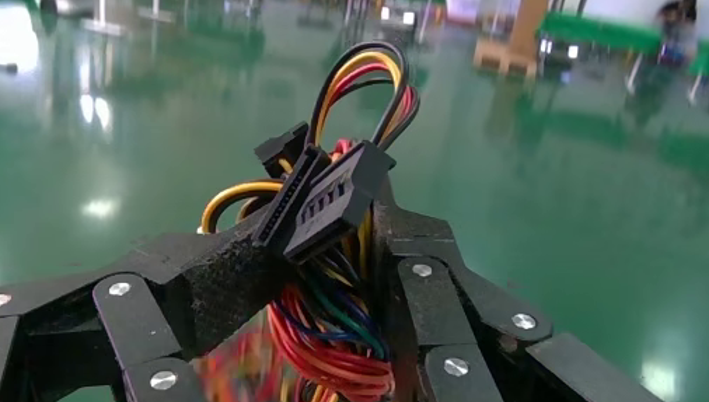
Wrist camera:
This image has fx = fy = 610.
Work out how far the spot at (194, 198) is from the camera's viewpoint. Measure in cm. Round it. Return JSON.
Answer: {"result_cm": 286}
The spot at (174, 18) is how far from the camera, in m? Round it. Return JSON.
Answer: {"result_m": 5.78}
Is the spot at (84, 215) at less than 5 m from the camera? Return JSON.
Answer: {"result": true}
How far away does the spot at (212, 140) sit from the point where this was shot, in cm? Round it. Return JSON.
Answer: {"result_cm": 347}
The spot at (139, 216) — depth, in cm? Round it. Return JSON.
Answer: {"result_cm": 264}
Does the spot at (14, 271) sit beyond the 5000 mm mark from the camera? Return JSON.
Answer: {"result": false}
